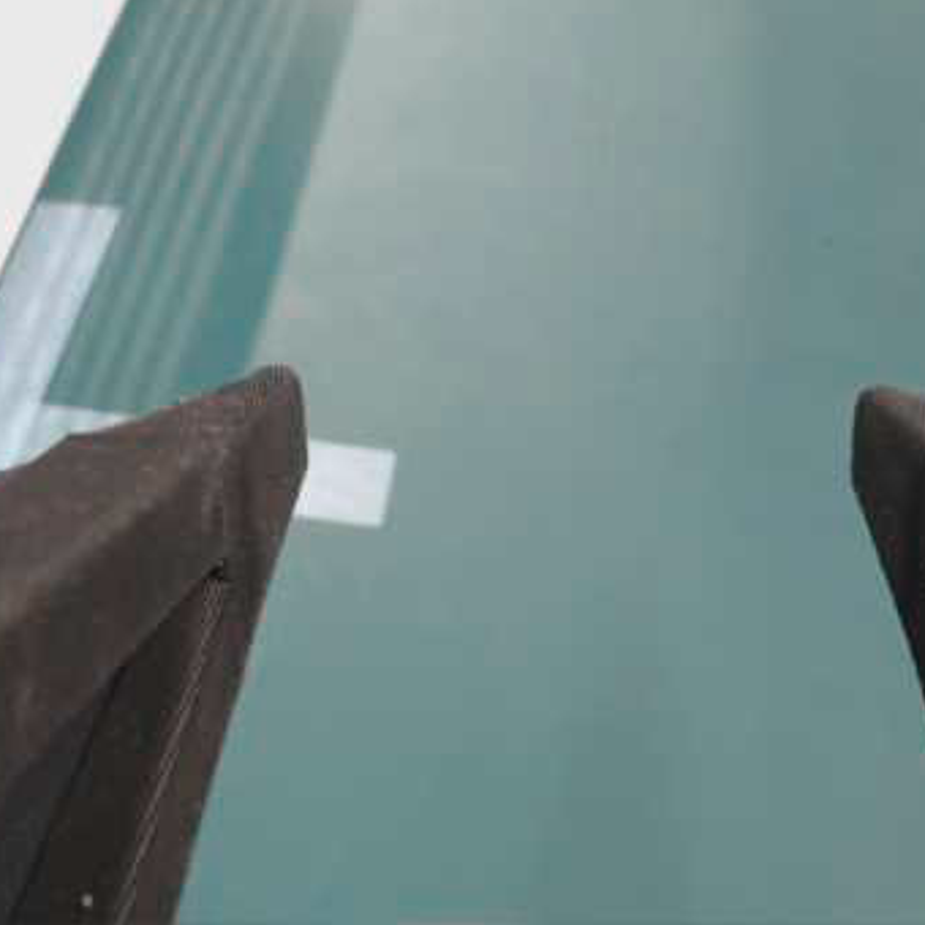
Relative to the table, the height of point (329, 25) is 0.0 cm.
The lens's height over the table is 26.4 cm.
